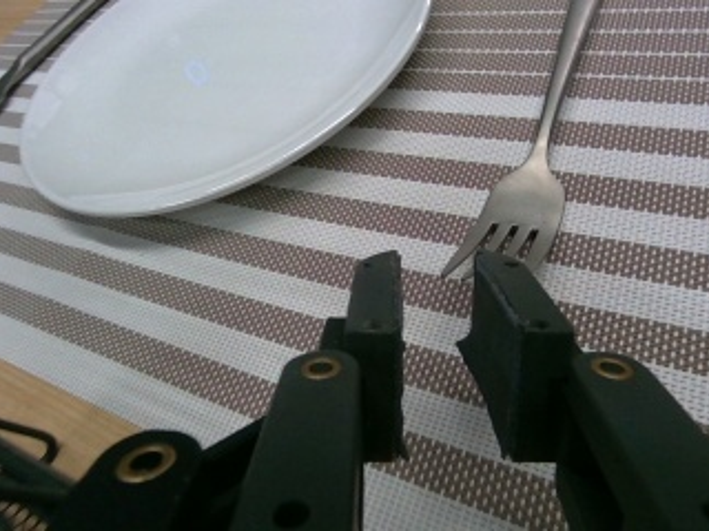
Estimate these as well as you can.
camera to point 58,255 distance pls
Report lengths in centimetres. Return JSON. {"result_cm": 20.8}
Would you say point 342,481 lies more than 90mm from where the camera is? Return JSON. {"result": false}
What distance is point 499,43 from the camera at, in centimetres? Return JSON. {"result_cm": 18.9}
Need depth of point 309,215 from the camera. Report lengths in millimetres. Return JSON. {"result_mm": 173}
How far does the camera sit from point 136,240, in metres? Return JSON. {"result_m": 0.197}
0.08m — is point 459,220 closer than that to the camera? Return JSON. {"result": false}
